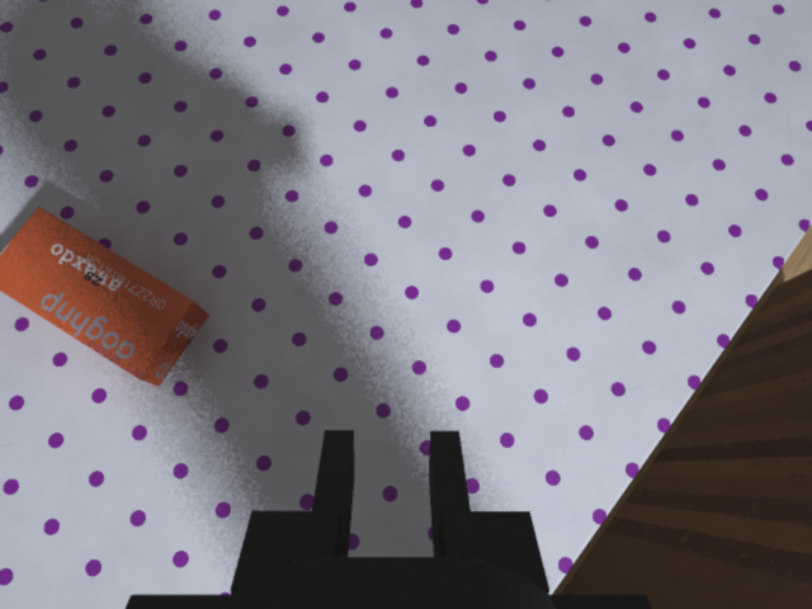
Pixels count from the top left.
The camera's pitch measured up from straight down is 15 degrees.
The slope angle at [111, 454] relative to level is 0 degrees.
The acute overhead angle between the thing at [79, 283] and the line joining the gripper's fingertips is 31 degrees.
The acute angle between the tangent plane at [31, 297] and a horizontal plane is 0 degrees.
